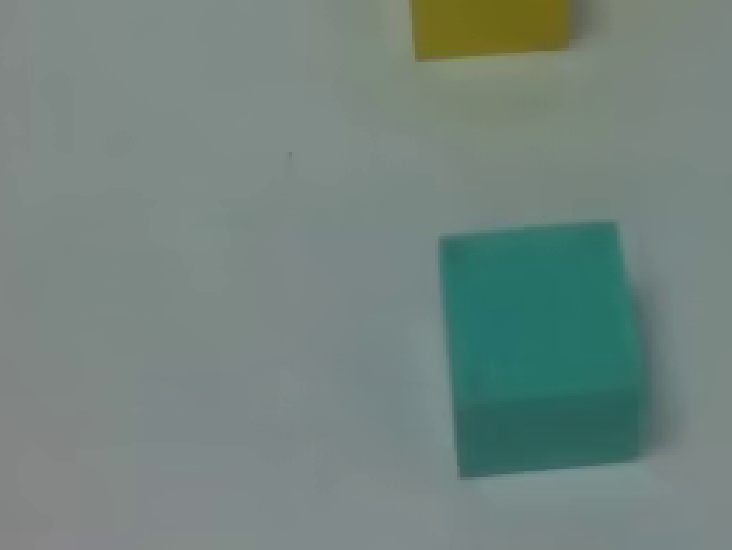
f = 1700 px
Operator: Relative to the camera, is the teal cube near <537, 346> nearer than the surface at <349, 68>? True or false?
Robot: True.
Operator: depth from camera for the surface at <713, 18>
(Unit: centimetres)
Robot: The surface at <713, 18> appears at a camera distance of 43.8 cm.
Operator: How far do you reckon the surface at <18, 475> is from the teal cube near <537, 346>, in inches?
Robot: The distance of the surface at <18, 475> from the teal cube near <537, 346> is about 4.6 in.
